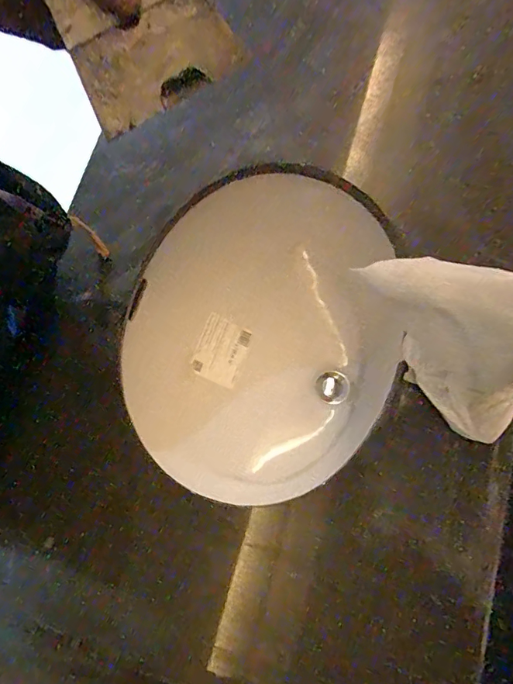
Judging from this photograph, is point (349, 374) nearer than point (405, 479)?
No

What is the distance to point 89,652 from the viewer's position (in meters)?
0.423

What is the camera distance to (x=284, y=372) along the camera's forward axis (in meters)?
0.721

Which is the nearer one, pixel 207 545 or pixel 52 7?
pixel 52 7

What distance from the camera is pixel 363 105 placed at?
43.8 centimetres

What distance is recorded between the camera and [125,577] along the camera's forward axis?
460mm

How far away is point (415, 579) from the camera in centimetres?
45.7

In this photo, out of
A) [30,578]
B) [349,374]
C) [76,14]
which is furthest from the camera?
[349,374]

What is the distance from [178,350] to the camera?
0.668 meters

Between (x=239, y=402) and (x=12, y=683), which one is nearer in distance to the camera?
(x=12, y=683)

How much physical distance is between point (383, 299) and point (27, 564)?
45.7 centimetres

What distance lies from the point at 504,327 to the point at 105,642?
48.0 cm

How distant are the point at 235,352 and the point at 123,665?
1.437 feet

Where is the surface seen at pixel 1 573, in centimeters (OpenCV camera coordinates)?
(-27.9, 25.5, 43.9)

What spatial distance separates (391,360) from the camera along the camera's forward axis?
2.332 feet

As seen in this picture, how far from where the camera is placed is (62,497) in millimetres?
475

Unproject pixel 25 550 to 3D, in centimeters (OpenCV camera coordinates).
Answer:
(-25.7, 23.4, 45.3)

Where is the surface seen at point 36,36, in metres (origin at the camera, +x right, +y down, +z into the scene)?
(-0.153, -0.206, 0.324)

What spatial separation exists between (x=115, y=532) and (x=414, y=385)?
0.376 meters

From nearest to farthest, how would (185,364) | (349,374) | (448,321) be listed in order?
(448,321)
(185,364)
(349,374)

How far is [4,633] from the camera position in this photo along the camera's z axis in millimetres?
415

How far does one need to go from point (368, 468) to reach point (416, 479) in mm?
50

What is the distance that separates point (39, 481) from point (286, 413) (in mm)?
371
